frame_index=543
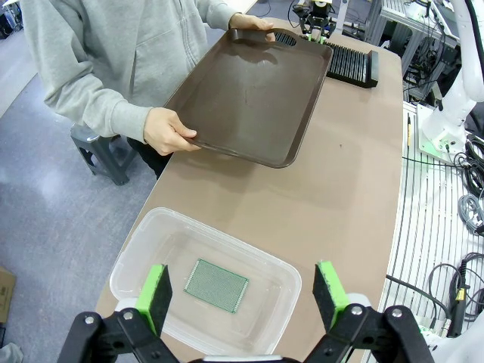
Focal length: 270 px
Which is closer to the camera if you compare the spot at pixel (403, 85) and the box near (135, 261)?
box near (135, 261)
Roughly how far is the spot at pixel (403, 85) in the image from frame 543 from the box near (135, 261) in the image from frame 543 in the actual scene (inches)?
83.8
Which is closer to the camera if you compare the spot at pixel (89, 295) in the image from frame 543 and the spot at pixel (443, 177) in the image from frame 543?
spot at pixel (443, 177) in the image from frame 543
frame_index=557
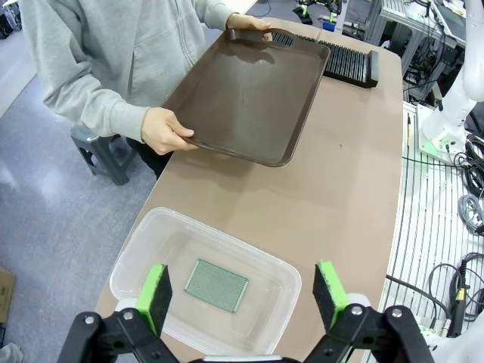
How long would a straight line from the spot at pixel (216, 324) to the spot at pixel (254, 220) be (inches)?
9.6
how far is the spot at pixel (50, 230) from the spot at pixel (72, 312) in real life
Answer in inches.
22.3
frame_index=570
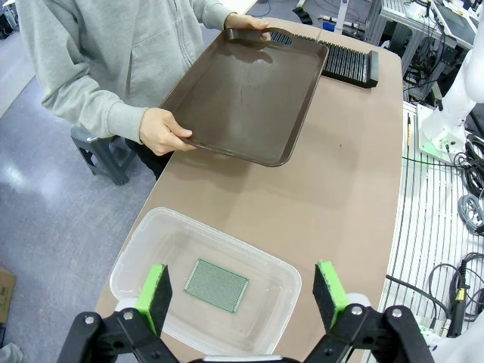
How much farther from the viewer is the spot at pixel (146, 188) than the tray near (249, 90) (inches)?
40.0
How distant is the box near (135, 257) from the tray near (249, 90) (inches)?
16.9
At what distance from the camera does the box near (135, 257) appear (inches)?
19.8
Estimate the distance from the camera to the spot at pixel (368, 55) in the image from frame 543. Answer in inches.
32.9
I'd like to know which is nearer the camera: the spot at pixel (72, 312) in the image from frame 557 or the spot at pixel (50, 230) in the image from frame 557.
spot at pixel (72, 312) in the image from frame 557
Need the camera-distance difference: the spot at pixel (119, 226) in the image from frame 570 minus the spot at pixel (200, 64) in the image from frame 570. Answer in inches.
34.3
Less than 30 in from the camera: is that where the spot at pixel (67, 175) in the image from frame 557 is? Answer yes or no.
No
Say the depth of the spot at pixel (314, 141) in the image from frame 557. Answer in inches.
27.7
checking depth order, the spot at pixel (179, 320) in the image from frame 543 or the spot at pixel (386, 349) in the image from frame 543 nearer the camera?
spot at pixel (386, 349) in the image from frame 543
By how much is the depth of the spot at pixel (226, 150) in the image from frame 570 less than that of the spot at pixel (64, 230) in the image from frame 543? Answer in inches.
38.0
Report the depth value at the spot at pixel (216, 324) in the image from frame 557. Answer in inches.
20.1
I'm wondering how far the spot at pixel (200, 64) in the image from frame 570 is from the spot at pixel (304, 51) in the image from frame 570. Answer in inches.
10.2
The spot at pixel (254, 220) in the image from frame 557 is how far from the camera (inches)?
23.9
